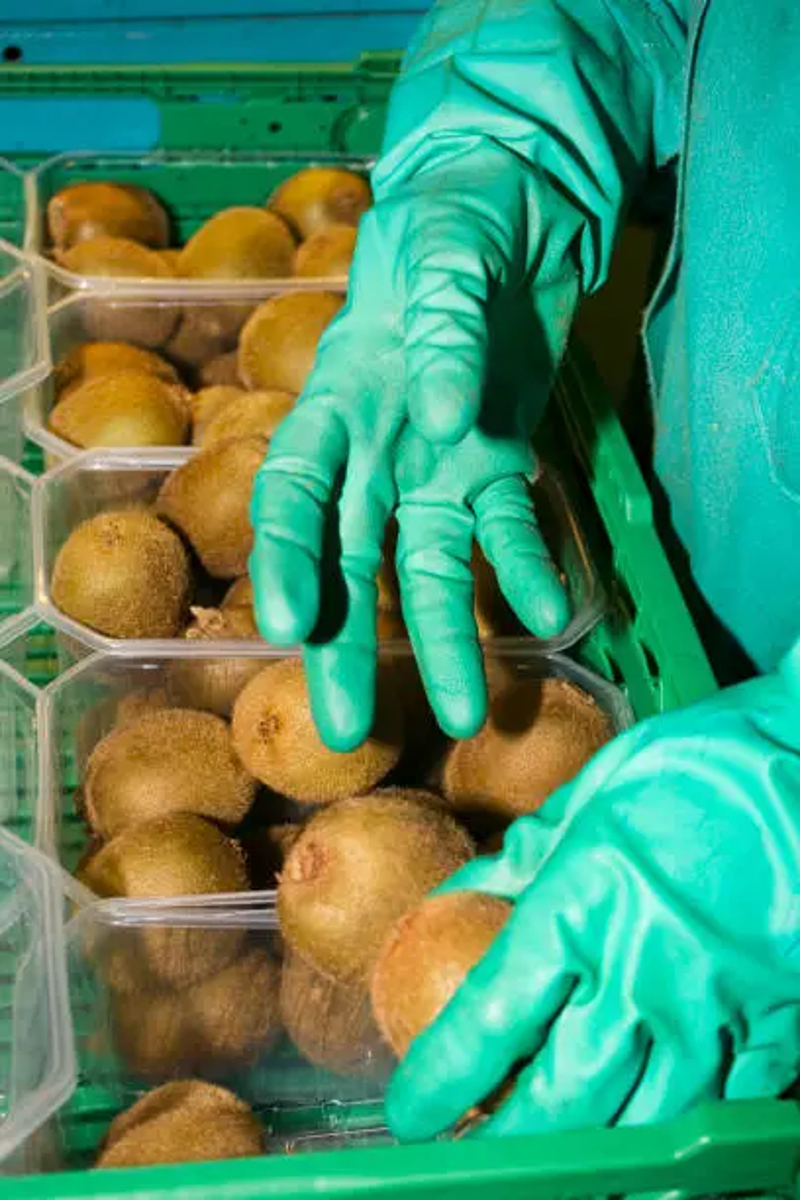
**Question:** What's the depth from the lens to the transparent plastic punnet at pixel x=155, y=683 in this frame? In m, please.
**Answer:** 0.656 m

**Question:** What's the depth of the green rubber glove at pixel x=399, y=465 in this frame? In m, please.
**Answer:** 0.607 m

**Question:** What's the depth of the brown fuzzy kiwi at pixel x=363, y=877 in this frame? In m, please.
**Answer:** 0.571 m

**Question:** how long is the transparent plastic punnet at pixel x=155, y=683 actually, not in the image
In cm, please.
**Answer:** 18.5 cm

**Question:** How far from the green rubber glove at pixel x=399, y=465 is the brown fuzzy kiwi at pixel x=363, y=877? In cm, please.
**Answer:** 12.6 cm

